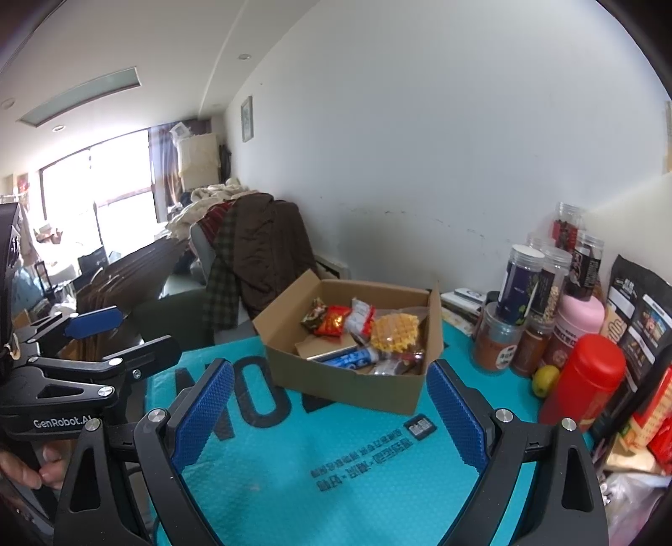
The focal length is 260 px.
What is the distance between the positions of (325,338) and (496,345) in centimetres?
29.4

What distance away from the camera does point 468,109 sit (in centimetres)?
44.2

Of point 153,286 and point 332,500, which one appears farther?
point 153,286

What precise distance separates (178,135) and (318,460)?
3.436 metres

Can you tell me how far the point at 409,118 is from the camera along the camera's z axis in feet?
1.962

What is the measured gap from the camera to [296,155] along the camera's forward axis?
1216 mm

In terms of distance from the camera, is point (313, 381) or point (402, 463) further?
point (313, 381)

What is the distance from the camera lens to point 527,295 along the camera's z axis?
29.9cm

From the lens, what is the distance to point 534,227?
0.410m

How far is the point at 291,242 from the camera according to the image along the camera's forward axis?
3.340 ft

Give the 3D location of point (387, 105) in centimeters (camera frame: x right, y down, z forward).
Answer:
(17.3, -56.0, 64.3)

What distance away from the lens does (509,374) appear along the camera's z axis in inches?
14.67

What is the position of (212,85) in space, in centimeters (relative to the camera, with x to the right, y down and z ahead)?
(-105.7, -178.6, 159.4)

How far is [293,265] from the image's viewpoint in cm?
103.5

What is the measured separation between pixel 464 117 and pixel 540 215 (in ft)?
0.952

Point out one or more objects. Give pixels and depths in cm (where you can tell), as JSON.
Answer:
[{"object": "open cardboard box", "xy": [336, 382], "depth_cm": 33.6}, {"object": "pink bottle", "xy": [578, 318]}, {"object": "red packet", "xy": [333, 321], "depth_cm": 45.0}, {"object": "teal mat", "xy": [336, 462], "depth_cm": 27.2}, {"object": "lemon", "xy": [545, 379]}, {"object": "red canister", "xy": [584, 378]}]

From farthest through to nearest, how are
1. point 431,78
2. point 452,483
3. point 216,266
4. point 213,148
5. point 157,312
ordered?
point 213,148 > point 157,312 > point 216,266 > point 431,78 > point 452,483

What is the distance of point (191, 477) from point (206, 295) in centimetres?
69.2
